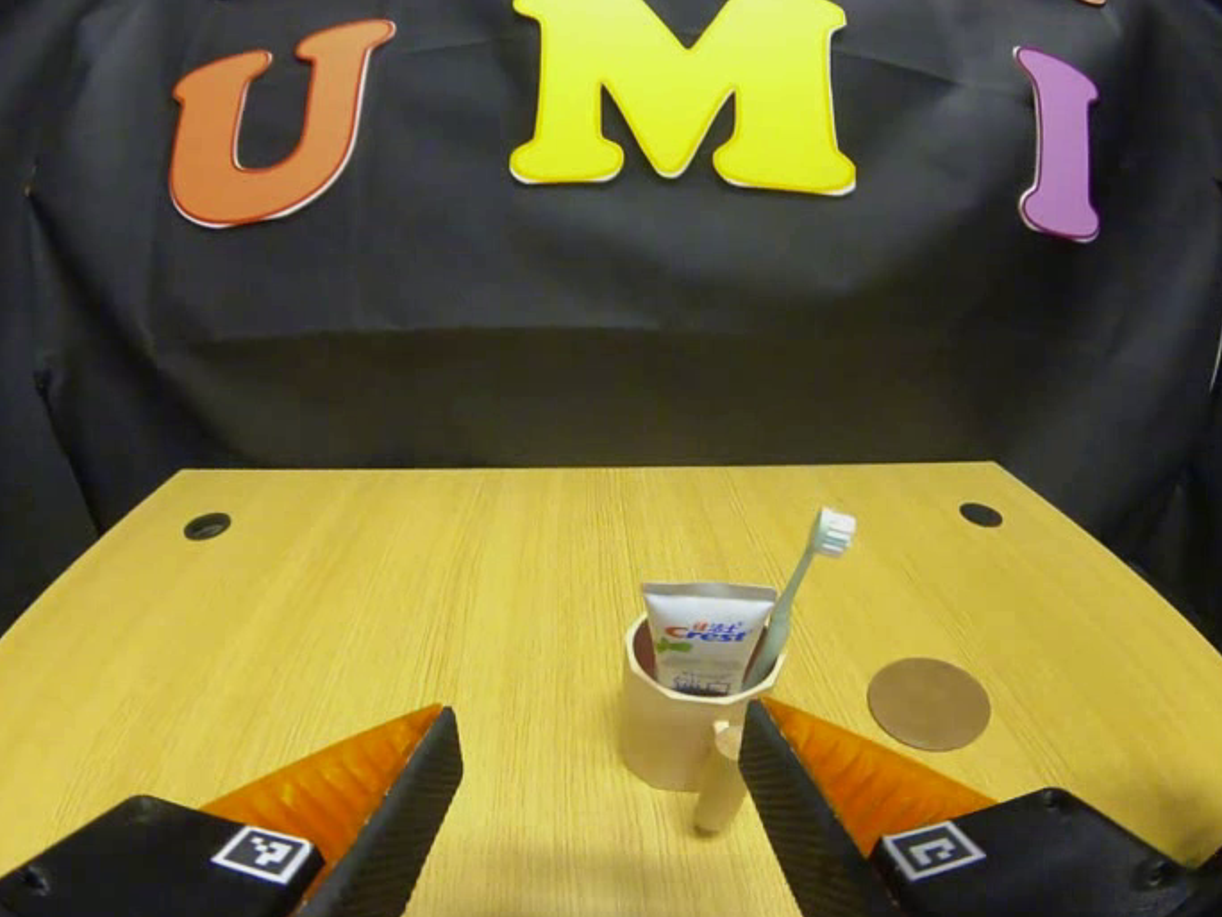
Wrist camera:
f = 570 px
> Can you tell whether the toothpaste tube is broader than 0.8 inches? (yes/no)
yes
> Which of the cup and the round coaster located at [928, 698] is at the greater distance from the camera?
round coaster
